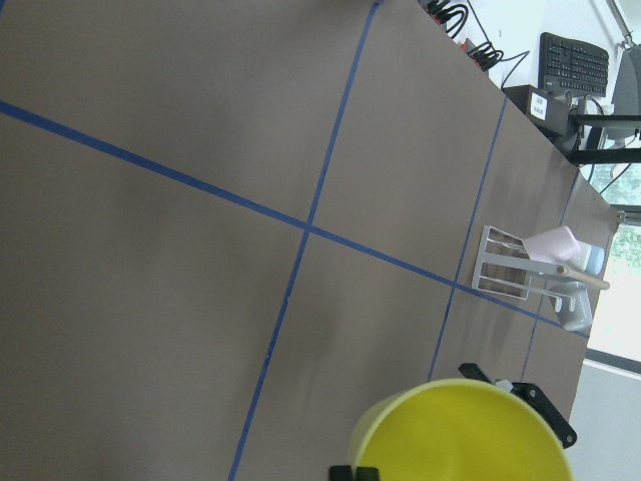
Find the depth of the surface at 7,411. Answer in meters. approx. 0.439 m
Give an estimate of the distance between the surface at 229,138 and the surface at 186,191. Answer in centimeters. approx. 8.3 cm
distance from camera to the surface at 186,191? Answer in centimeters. approx. 52.8 cm
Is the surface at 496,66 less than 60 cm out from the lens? no
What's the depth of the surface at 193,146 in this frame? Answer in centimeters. approx. 52.7 cm
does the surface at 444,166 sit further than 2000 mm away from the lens no
